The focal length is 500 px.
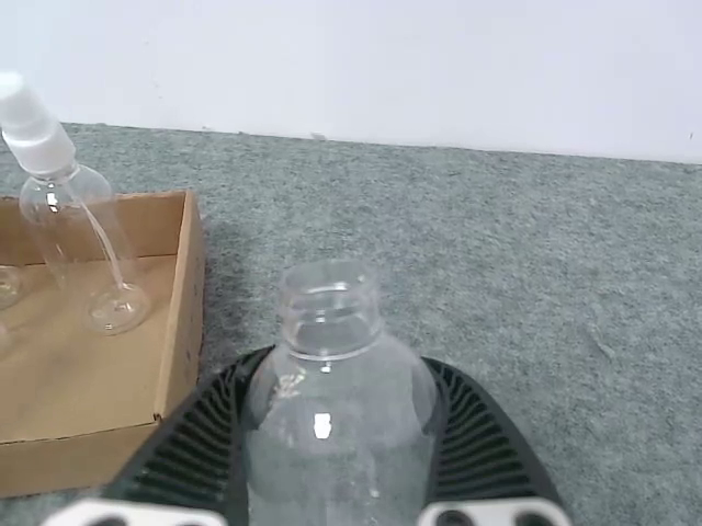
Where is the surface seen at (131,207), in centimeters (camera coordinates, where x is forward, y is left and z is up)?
(28.2, 12.3, 3.1)

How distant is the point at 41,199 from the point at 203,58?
205 mm

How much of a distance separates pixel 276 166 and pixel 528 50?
0.195 m

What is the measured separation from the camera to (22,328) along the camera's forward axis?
27.9cm

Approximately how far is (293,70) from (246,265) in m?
0.158

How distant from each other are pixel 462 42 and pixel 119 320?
0.284 m

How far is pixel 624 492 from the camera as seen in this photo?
0.226 metres

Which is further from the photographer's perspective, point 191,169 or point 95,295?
point 191,169

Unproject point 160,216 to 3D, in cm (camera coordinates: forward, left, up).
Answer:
(28.9, 10.9, 2.6)

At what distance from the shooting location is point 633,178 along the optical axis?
367 mm

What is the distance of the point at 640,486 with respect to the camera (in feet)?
0.747

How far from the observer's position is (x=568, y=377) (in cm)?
26.4

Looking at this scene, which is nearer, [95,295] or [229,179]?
[95,295]

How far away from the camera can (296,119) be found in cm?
40.0

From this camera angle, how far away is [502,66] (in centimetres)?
35.3

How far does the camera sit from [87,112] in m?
0.411
